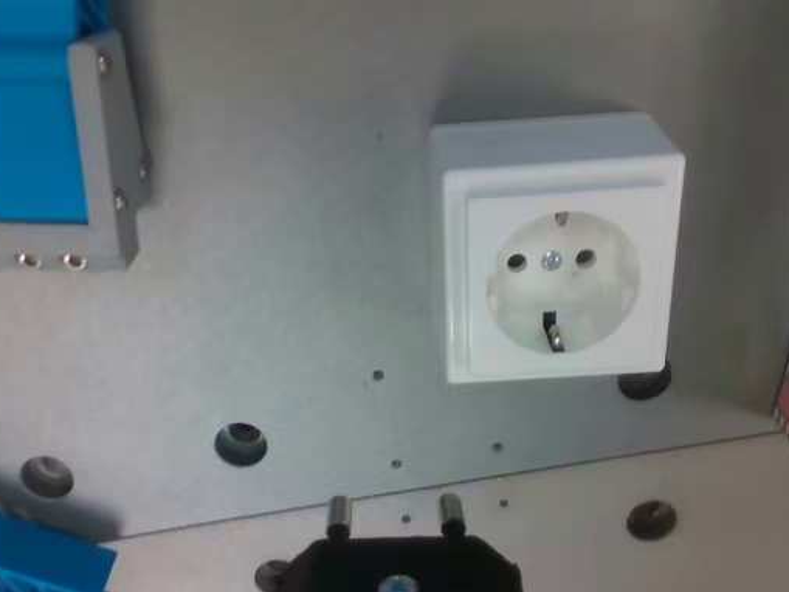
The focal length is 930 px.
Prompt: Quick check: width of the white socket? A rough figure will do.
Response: Approx. 6 centimetres

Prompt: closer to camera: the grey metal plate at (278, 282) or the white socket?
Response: The white socket

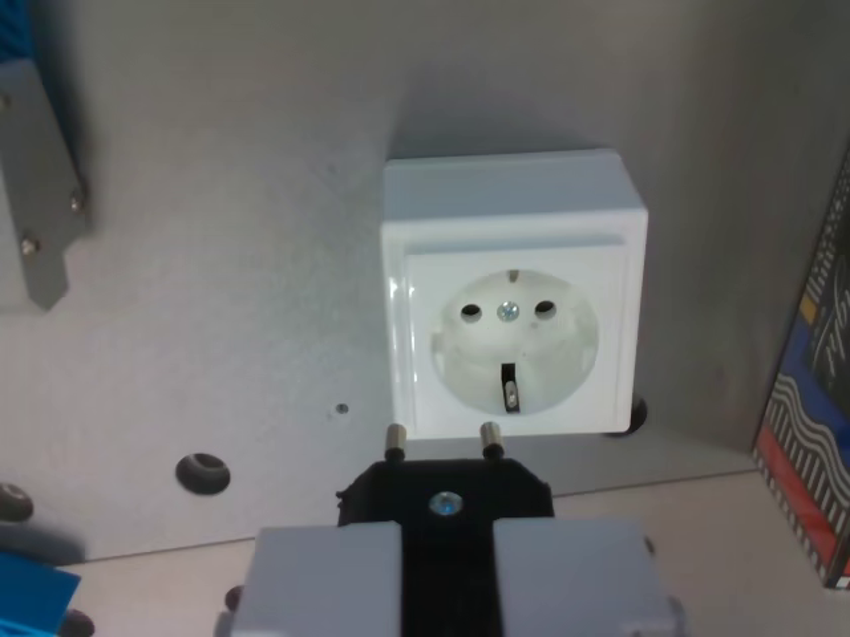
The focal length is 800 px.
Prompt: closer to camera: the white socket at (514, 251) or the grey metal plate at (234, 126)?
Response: The white socket

